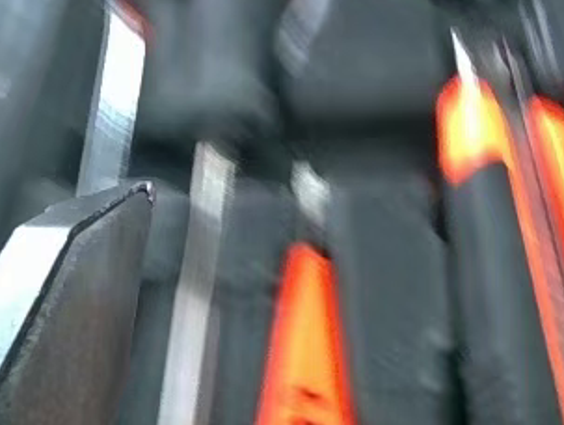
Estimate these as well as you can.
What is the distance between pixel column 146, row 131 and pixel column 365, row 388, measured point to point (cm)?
around 7.5 cm

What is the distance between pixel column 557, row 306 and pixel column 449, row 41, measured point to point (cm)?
around 6.6 cm

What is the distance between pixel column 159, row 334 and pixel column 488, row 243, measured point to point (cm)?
around 6.2 cm

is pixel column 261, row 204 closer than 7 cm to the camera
no

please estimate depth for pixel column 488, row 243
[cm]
around 13.3 cm

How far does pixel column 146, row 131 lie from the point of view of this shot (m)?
around 0.162 m

